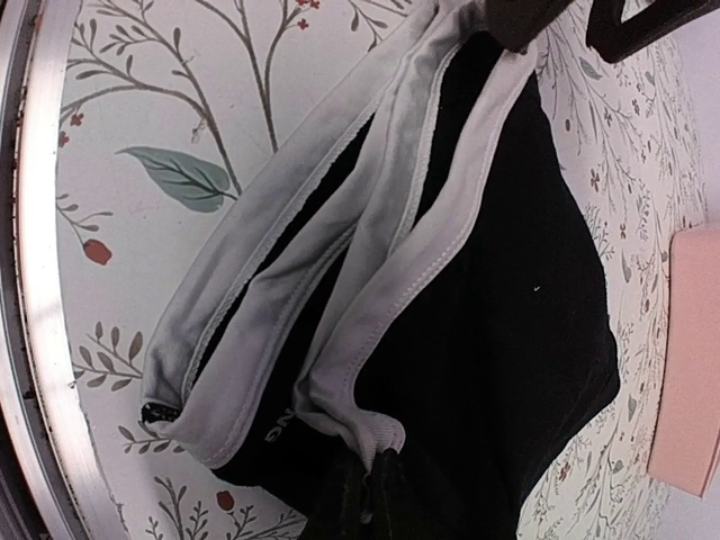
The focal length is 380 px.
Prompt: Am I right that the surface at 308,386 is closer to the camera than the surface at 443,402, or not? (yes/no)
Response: Yes.

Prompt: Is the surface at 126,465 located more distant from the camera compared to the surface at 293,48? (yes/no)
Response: No.

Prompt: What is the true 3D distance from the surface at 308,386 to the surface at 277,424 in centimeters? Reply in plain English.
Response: It's about 1.6 cm.

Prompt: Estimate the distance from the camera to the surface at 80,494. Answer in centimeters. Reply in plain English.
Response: Somewhere near 8.1 cm.

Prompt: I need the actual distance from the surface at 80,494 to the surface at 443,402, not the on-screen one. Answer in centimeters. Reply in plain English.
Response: Close to 12.3 cm.

